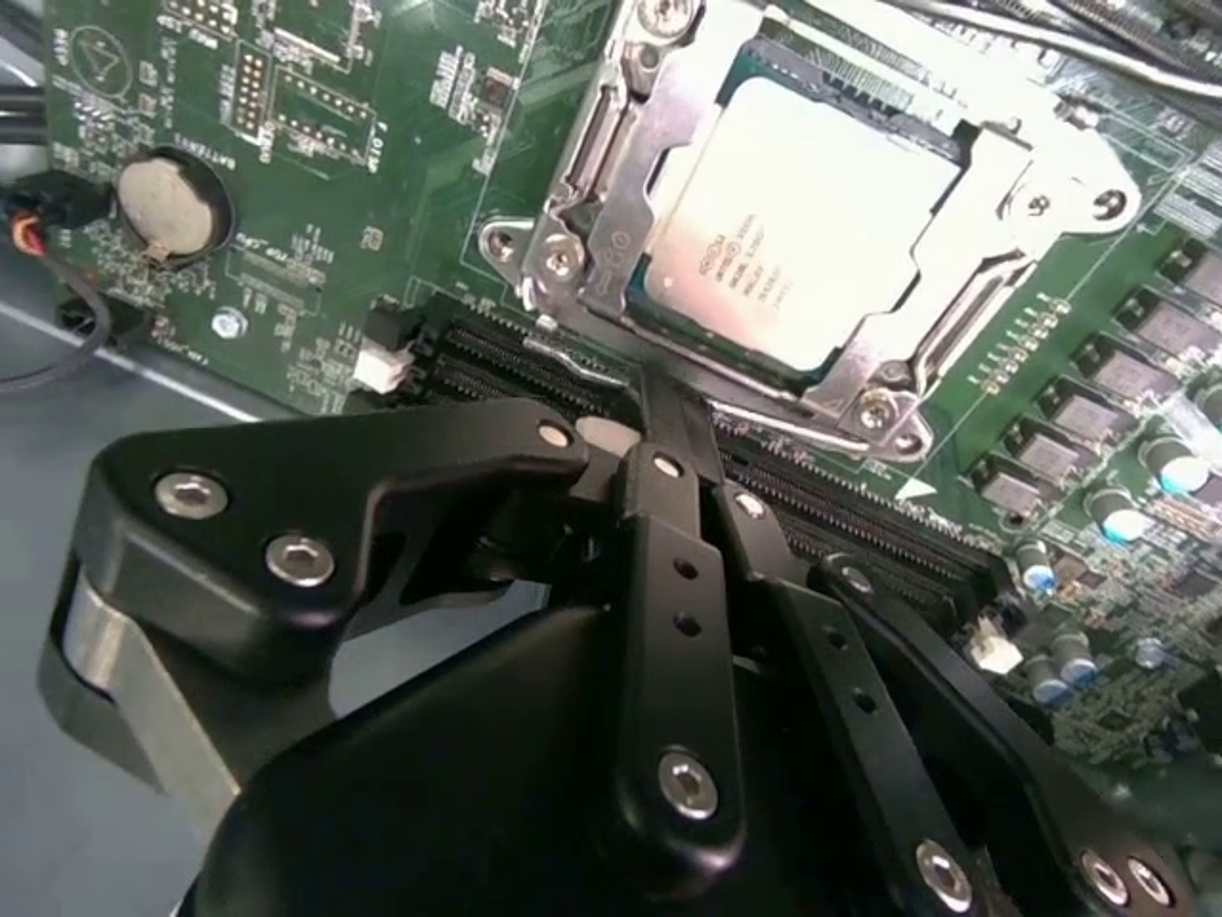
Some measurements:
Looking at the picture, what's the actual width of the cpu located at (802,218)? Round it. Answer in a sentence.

Side to side, the width of the cpu located at (802,218) is about 4 cm.

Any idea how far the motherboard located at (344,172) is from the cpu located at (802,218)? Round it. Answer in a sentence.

A straight line from the motherboard located at (344,172) to the cpu located at (802,218) would be 9 cm long.

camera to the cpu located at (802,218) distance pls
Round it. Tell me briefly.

The cpu located at (802,218) sits 13 cm from the camera.

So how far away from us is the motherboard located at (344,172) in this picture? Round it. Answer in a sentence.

Measured from the camera, the motherboard located at (344,172) is 15 cm away.

